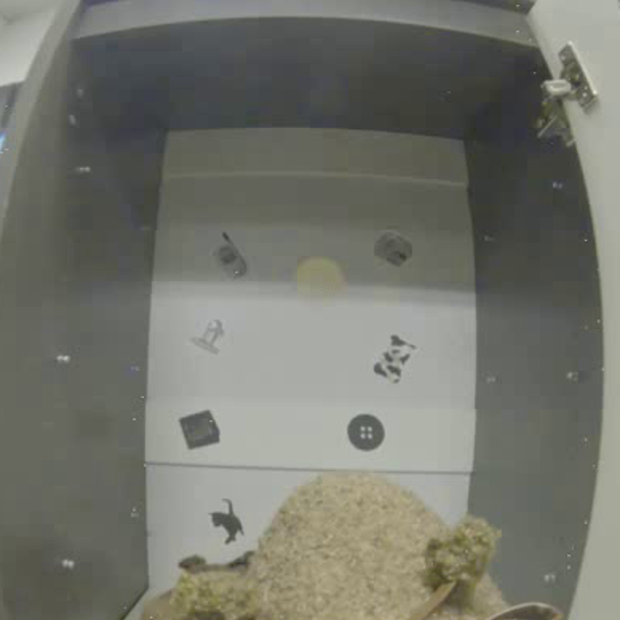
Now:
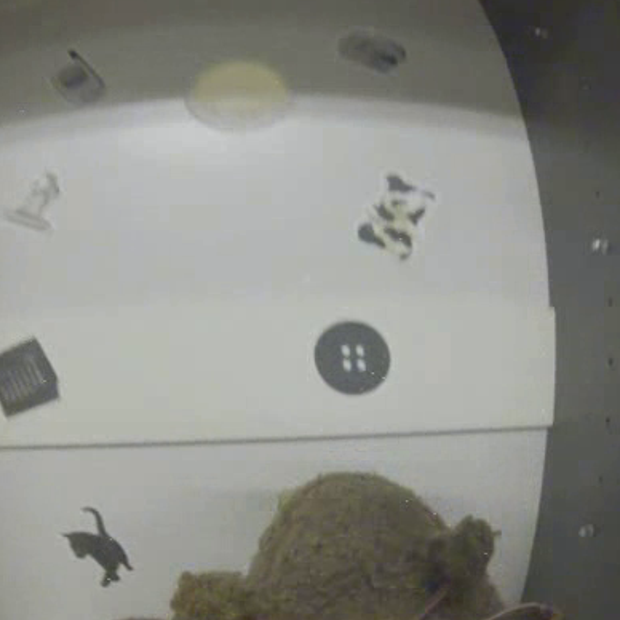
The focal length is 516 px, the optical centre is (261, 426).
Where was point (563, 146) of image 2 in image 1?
[492, 313]
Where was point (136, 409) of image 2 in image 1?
[258, 449]
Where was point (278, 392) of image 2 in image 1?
[327, 447]
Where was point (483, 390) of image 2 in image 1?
[434, 452]
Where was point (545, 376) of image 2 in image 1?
[469, 446]
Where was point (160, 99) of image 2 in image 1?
[277, 284]
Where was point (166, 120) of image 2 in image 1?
[281, 298]
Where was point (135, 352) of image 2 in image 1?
[260, 421]
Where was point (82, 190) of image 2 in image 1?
[234, 332]
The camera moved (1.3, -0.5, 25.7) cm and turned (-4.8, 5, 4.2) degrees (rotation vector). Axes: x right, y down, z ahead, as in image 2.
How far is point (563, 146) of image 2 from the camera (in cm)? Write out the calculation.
In image 1: (492, 313)
Lens distortion: too large to triangulate
Depth: about 18.9 cm
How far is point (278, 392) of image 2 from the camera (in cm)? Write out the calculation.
In image 1: (327, 447)
Lens distortion: small
Without the rotation = (327, 447) rotated by (4.8, -5, -4.2) degrees = (281, 401)
Shift in y = 401 - 392 = 9 px, too small to triangulate
Depth: about 23.7 cm
